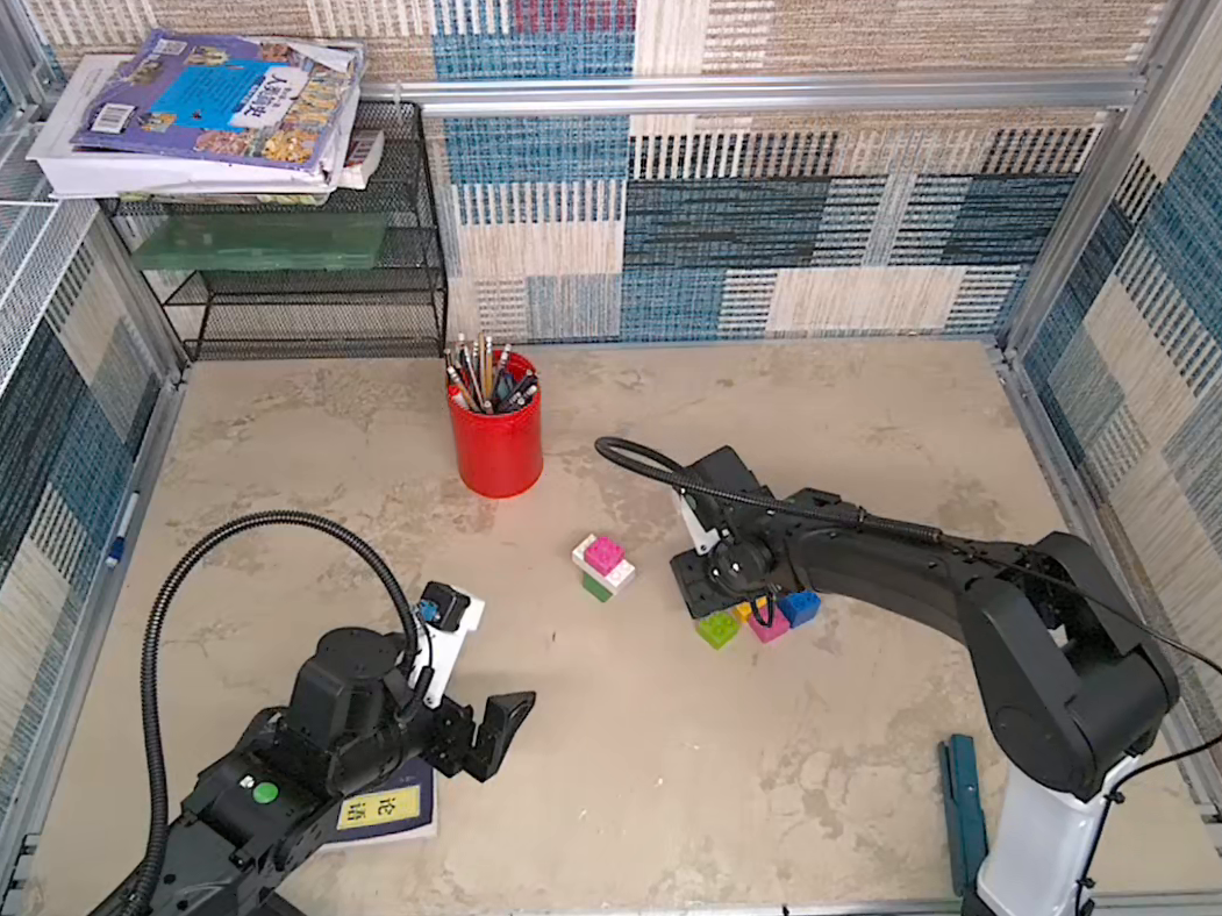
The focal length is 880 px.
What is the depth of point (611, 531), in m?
1.051
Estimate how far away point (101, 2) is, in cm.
88.4
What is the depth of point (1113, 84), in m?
0.964
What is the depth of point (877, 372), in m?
1.216
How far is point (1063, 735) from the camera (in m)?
0.494
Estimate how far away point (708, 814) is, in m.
0.846
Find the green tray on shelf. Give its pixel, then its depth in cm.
(171, 240), 102.6 cm
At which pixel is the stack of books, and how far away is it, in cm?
(187, 115), 81.3 cm
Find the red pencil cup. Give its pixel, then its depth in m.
(498, 456), 1.039 m
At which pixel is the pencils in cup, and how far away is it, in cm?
(479, 376), 102.2 cm
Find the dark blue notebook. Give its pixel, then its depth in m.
(400, 803), 0.831 m
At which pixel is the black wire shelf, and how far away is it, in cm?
(362, 197), 85.7 cm
